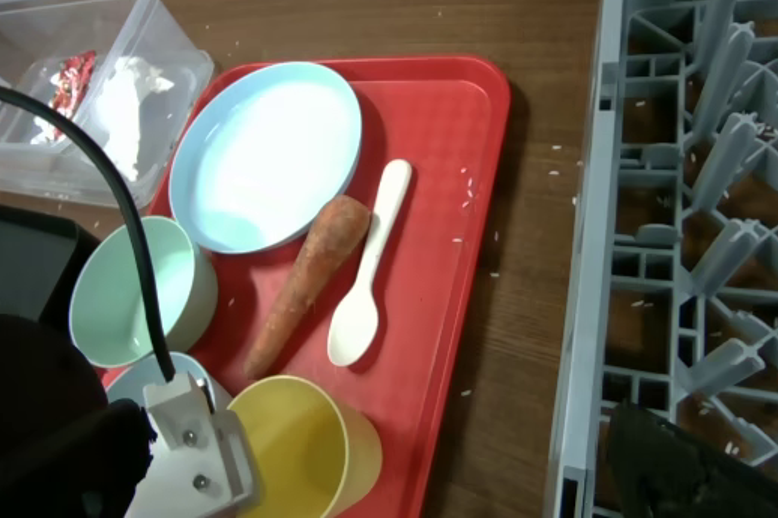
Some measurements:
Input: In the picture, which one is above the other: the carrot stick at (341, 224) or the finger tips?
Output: The carrot stick at (341, 224) appears above the finger tips in the picture.
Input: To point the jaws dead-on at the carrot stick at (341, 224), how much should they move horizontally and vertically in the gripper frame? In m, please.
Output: It's 0.025 meters left and 0.055 meters down in the gripper's frame.
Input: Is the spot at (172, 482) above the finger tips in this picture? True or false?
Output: False.
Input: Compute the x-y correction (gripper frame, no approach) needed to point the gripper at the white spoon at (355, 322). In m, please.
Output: To center the white spoon at (355, 322) on the tool axis, the gripper moves 0.015 meters left and 0.112 meters down.
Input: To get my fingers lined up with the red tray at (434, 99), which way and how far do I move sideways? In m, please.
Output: Estimate: 0.045 meters right.
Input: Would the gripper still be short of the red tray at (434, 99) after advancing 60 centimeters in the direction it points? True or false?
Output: false
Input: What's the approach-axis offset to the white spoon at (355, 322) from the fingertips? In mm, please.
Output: Approx. 206 millimeters.
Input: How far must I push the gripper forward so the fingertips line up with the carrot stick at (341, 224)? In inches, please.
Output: About 9.4 inches.
